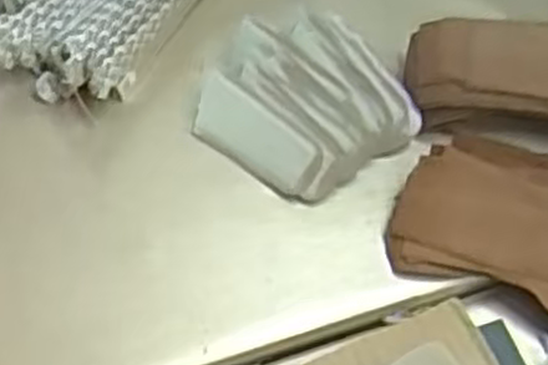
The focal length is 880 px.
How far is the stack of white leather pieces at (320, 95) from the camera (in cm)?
43.6
